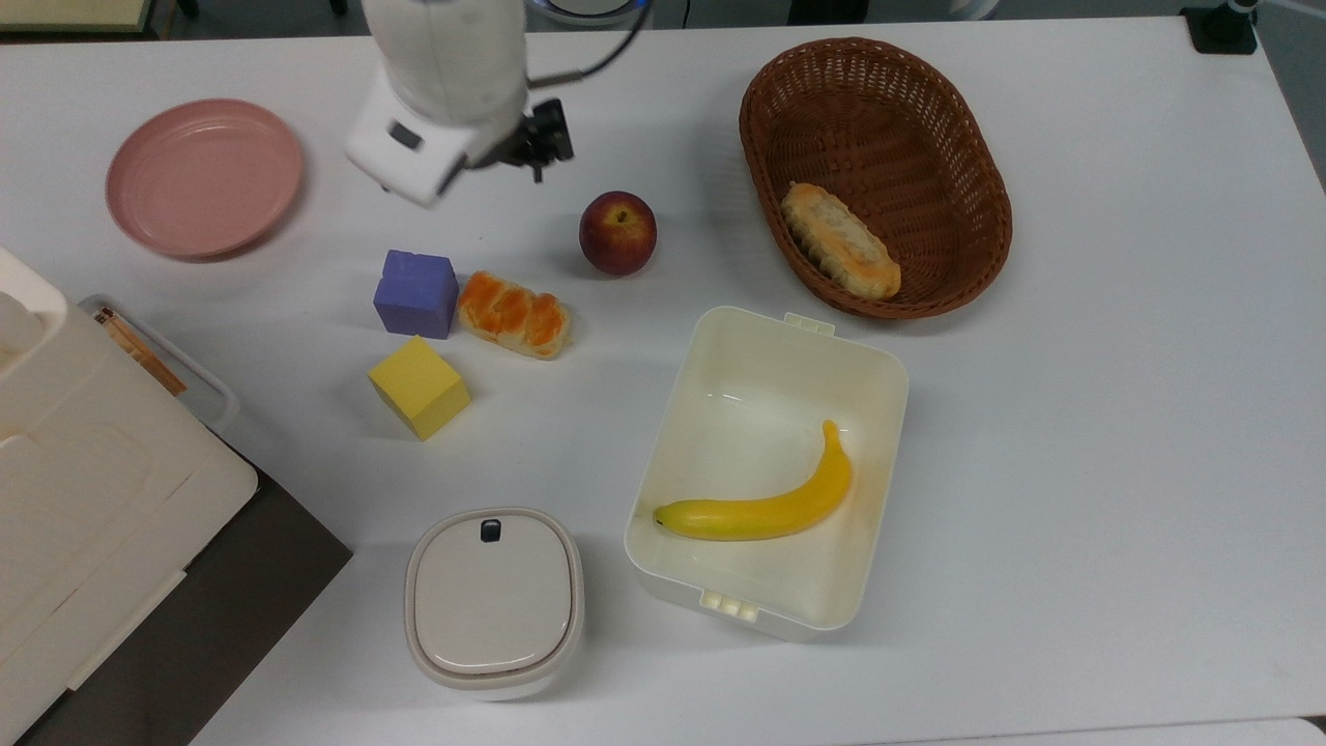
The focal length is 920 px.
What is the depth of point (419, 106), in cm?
55.7
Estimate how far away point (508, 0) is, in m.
0.476
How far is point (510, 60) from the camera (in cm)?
53.1
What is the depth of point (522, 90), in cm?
58.3
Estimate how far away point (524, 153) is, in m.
0.718
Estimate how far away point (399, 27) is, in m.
0.467
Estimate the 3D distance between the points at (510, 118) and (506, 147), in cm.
5.8
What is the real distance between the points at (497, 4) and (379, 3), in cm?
5.8
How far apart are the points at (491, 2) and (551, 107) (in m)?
0.227
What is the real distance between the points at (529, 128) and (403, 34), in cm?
22.4
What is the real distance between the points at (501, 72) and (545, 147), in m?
0.202
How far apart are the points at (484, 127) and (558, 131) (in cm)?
12.2
